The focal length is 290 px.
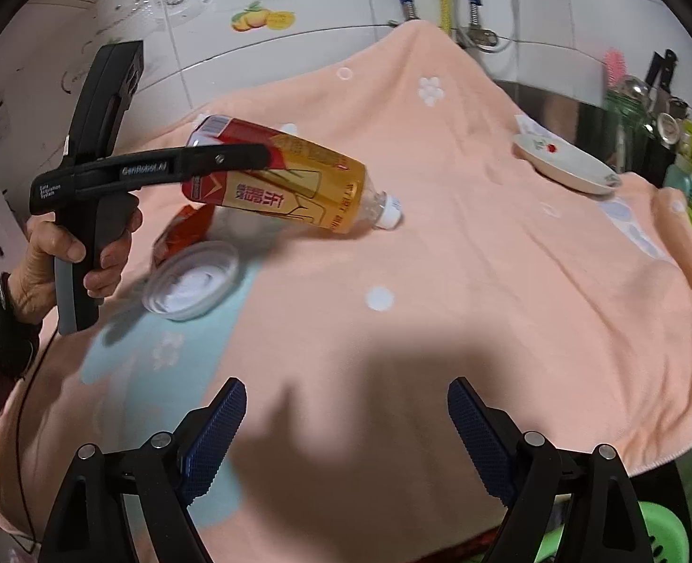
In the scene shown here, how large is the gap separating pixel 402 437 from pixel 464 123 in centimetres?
40.0

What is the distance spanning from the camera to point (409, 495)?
106mm

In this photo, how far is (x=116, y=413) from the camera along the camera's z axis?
15.5 centimetres

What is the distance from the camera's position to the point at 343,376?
0.523ft

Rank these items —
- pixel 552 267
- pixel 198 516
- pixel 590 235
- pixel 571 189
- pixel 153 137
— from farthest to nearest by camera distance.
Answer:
pixel 153 137
pixel 571 189
pixel 590 235
pixel 552 267
pixel 198 516

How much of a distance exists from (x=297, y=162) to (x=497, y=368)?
0.625 ft

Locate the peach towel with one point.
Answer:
[463,274]

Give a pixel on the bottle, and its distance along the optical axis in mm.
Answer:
(293, 185), 202 mm

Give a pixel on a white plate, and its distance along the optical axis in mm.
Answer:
(567,163), 334 mm

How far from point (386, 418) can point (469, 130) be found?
386 millimetres

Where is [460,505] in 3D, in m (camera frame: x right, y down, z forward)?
(0.054, 0.103, 0.098)

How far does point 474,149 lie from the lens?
341mm

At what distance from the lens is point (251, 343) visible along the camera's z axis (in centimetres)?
18.7

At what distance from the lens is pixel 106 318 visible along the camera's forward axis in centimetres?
23.6

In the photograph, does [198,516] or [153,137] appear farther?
[153,137]

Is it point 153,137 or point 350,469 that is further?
point 153,137

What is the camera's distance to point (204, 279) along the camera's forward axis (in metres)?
0.244

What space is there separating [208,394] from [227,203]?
0.133 meters

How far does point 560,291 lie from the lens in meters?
0.170

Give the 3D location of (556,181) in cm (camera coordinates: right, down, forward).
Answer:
(27.7, -13.9, 29.5)

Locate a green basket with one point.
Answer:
(662, 540)
